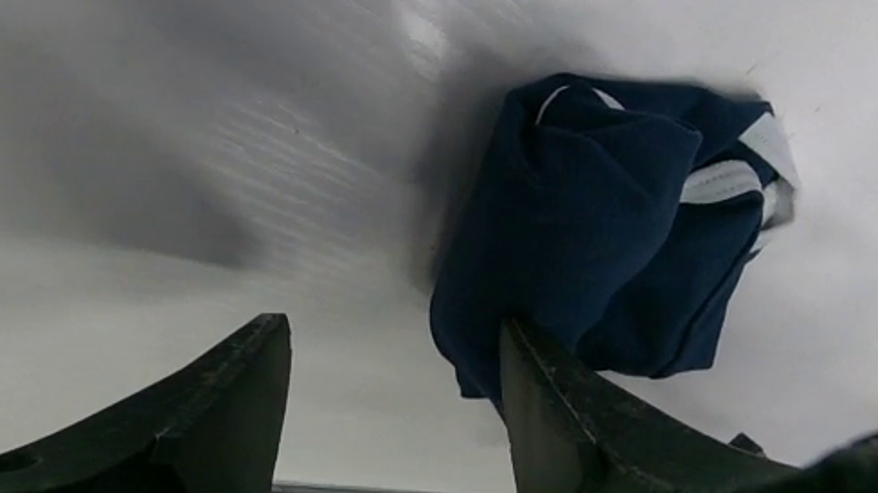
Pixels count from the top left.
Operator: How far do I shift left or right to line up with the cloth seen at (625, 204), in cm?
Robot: Right 4.6 cm.
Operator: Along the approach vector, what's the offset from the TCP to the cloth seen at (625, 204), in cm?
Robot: About 1.3 cm.
